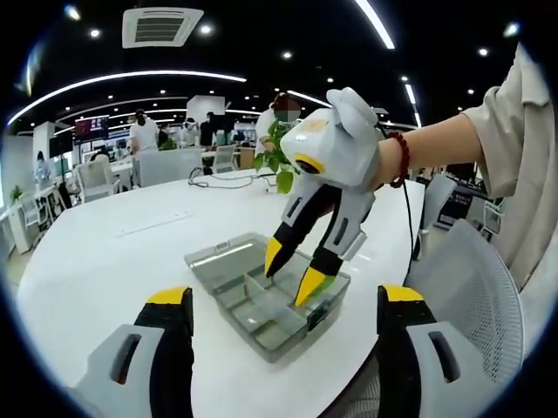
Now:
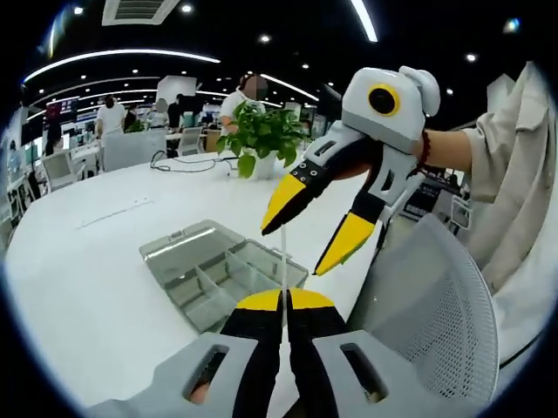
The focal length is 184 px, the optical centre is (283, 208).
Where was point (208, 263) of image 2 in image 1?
[255, 271]
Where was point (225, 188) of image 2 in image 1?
[265, 203]
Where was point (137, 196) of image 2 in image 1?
[177, 210]
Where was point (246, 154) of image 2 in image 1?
[283, 170]
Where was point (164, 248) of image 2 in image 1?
[210, 257]
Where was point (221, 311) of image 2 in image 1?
[266, 314]
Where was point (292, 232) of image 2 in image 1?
hidden
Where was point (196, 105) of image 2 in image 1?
[227, 124]
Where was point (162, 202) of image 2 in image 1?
[204, 216]
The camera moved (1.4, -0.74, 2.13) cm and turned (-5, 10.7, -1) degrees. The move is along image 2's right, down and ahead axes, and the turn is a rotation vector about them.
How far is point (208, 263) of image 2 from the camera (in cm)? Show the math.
In image 1: (255, 271)
Lens distortion: too large to triangulate
Estimated depth ≈ 23.4 cm
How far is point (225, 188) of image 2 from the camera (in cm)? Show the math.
In image 1: (265, 203)
Lens distortion: small
Corrected for the turn = (265, 203) rotated by (5, -10.7, 1) degrees = (229, 186)
Disparity in x = 229 − 225 = 4 px, too small to triangulate
Estimated depth ≈ 60.4 cm
